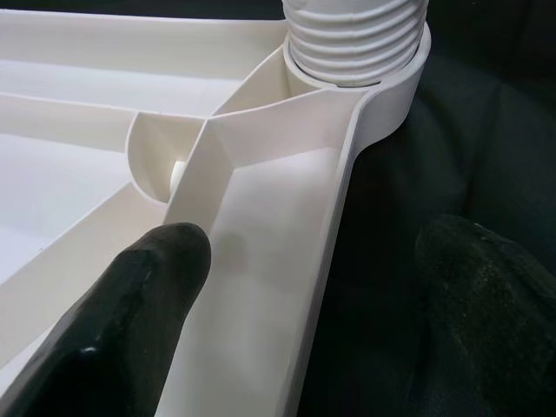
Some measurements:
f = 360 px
Question: What's the distance from my viewpoint to the point at (x=360, y=32)? A rough figure will do. Tell me briefly.
Answer: Estimated at 11 cm.

Question: What's the distance from my viewpoint to the point at (x=75, y=155)? A rough figure will do. Tell me briefly.
Answer: Estimated at 18 cm.

Question: What's the distance from my viewpoint to the point at (x=314, y=136)? A rough figure will do. Tell me briefly.
Answer: Estimated at 14 cm.

Question: What's the distance from my viewpoint to the point at (x=269, y=228)? A rough figure will do. Tell me briefly.
Answer: Estimated at 14 cm.

Question: What's the distance from my viewpoint to the point at (x=492, y=73)? A rough figure will do. Tell me briefly.
Answer: Estimated at 16 cm.

Question: What's the distance from my viewpoint to the point at (x=400, y=69)? A rough figure will do. Tell me briefly.
Answer: Estimated at 13 cm.

